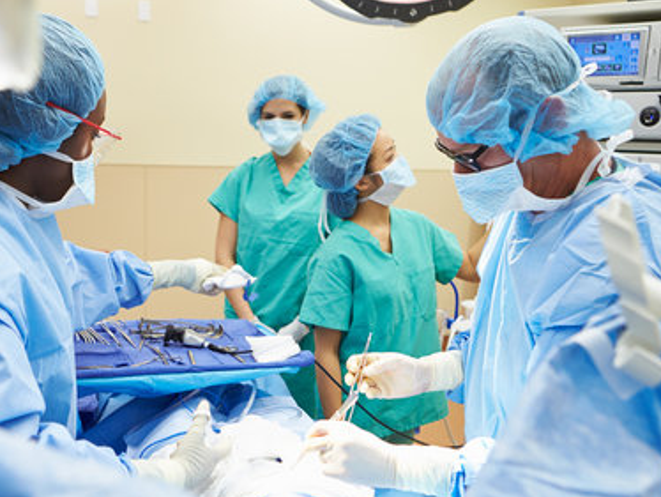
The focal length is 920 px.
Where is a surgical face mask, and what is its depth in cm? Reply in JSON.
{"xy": [509, 179], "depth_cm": 134.4}
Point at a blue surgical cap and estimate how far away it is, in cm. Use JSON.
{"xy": [516, 91], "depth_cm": 126.4}
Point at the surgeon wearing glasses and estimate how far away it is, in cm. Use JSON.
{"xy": [30, 264], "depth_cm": 136.7}
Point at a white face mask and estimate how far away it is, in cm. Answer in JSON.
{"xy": [71, 193], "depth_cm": 148.0}
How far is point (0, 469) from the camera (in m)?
0.775
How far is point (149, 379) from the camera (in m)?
1.665
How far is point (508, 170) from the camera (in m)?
1.335
